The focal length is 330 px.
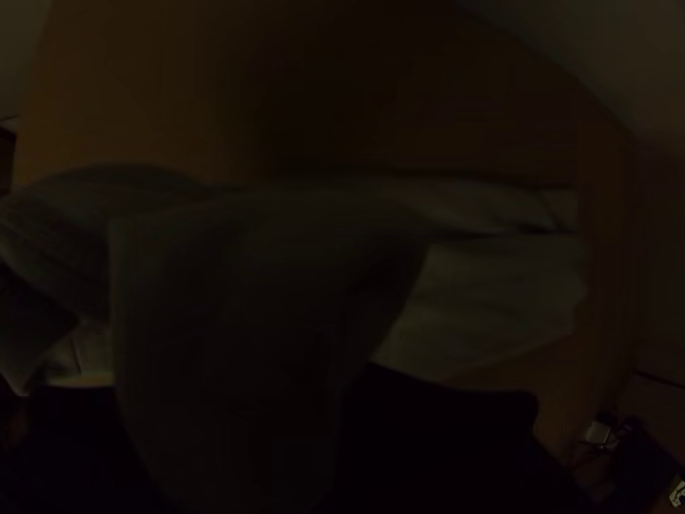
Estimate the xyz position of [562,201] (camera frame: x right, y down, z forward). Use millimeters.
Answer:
(293, -71, 356)

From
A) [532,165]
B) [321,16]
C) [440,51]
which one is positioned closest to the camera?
[321,16]

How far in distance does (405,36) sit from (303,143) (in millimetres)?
171

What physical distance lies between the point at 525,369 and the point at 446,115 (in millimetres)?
306

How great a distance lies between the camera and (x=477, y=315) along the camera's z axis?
253mm

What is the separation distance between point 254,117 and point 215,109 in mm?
31

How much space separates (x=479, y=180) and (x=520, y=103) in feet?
0.524

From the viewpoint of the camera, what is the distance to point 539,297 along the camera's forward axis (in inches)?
11.44

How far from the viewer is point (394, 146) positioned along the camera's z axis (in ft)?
0.887

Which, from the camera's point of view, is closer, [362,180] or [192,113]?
[192,113]

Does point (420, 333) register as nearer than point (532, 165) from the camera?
Yes

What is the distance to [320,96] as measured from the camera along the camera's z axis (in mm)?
246

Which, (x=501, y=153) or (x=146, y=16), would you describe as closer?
(x=146, y=16)

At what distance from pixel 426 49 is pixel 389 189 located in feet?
0.552

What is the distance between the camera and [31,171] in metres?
0.162

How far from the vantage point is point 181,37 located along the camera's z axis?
0.201m

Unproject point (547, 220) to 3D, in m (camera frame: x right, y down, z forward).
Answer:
(0.234, -0.041, 0.317)

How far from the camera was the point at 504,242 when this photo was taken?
0.866 feet

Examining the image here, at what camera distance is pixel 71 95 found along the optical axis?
0.171m

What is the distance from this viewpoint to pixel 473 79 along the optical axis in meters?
0.307

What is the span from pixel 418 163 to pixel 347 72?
0.100 m

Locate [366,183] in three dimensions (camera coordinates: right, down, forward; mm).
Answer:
(21, -59, 262)

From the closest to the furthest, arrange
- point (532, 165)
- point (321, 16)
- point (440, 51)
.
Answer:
point (321, 16) → point (440, 51) → point (532, 165)
